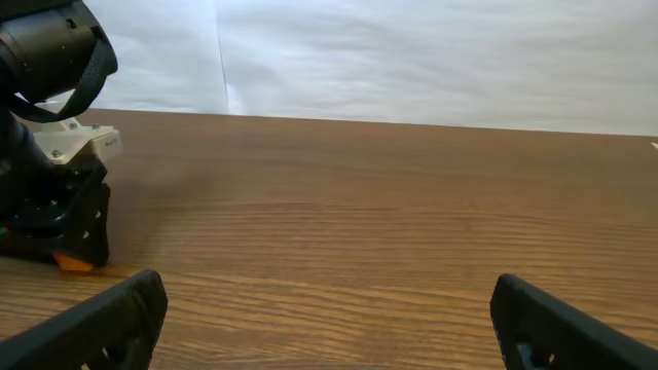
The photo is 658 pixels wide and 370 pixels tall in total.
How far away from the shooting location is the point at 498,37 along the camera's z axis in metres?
0.532

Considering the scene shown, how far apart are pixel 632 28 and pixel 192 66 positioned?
2.331 ft

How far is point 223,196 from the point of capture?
0.426m

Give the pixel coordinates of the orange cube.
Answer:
[73, 263]

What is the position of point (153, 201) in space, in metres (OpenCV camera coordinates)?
(-0.215, 0.017, 0.415)

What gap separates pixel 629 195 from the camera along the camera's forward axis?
44.2cm

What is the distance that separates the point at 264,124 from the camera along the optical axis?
0.608 m

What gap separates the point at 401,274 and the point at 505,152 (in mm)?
332

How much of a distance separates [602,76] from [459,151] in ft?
0.892

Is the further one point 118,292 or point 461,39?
point 461,39

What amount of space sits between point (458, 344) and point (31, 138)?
0.360 metres

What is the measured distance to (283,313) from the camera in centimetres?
28.7

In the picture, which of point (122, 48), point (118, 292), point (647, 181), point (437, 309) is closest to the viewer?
point (118, 292)

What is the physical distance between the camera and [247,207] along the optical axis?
1.346ft

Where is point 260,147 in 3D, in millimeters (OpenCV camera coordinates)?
(-106, -65, 537)

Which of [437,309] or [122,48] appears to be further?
[122,48]

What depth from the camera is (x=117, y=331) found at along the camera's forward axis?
0.077 meters

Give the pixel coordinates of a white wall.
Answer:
[433,62]

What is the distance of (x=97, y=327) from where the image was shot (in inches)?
2.82
